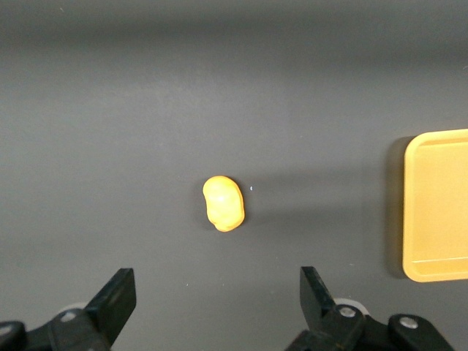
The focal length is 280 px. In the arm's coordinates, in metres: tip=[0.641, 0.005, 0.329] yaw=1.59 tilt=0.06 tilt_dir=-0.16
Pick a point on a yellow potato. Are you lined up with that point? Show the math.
Yellow potato: pixel (221, 191)
Going straight down, the gripper lands at: (231, 191)
Offset right in the picture ≈ -0.015 m
Offset up in the picture ≈ -0.001 m
Picture right, in the arm's axes = (cos(yaw), sin(yaw)) = (cos(1.59), sin(1.59)) = (-0.019, 1.000)
Picture up, in the arm's axes = (-sin(yaw), cos(yaw)) = (-1.000, -0.019)
Move = offset right × picture right + offset up × picture up = -0.015 × (-0.019, 1.000) + (-0.001) × (-1.000, -0.019) = (0.001, -0.015) m
Target = tip + move = (0.641, 0.005) + (0.001, -0.015) = (0.642, -0.010) m
Length of the move = √(0.001² + (-0.015)²) = 0.015 m
Lined up (within 0.02 m)? 0.015 < 0.02, so yes
